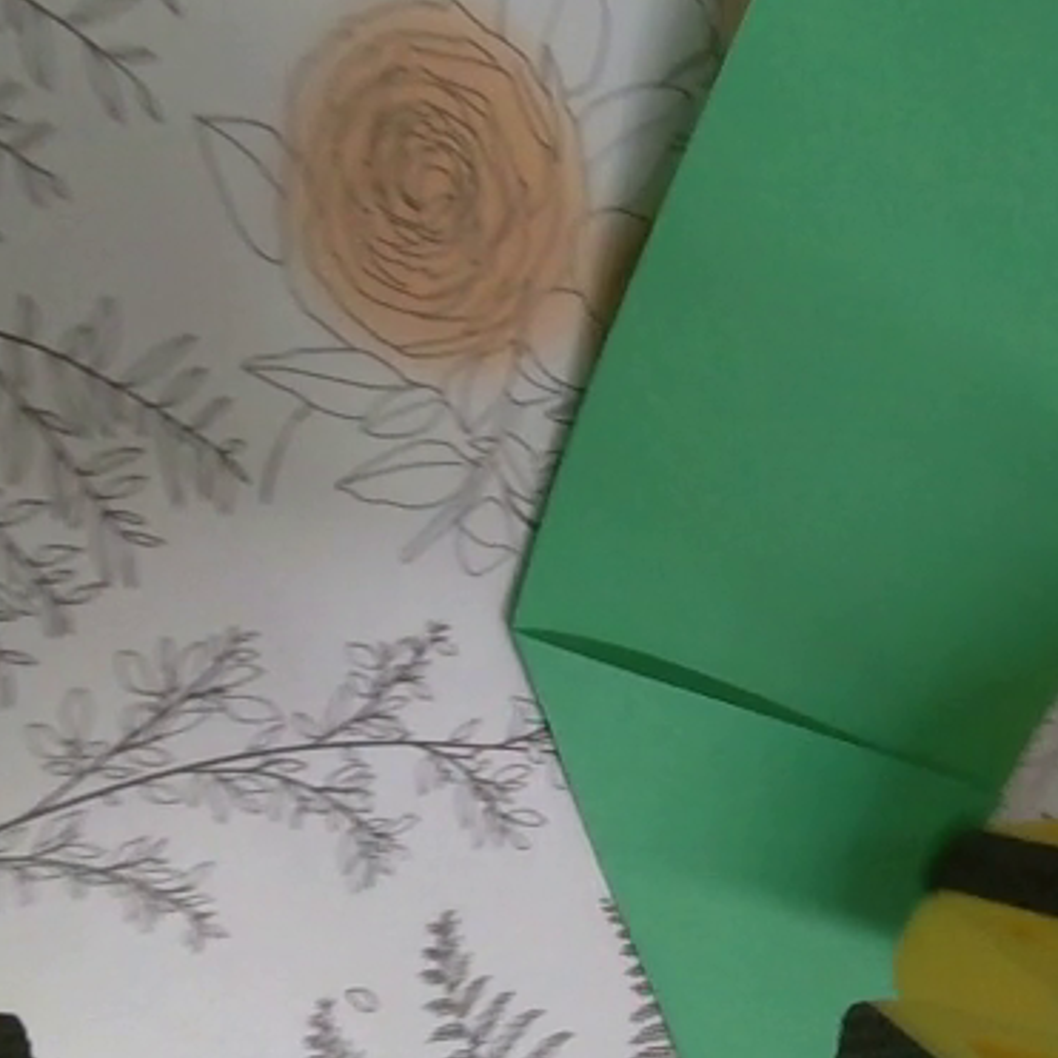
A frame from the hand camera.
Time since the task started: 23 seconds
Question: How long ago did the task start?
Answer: 23 seconds ago.

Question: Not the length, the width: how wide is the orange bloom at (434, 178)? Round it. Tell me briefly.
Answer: The width of the orange bloom at (434, 178) is 4 cm.

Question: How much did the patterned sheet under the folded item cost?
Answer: The photo can't tell me its price.

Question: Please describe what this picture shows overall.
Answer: A surface with a pale background is printed with sketched leaves, stems and a flower. A plain, folded green item that looks like paper or card lies over the right side. Yellow and black parts, probably the gripper's, show at the lower right, with another dark bit in the lower left corner.

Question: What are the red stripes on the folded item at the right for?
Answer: It has no red stripes; it's plain green.

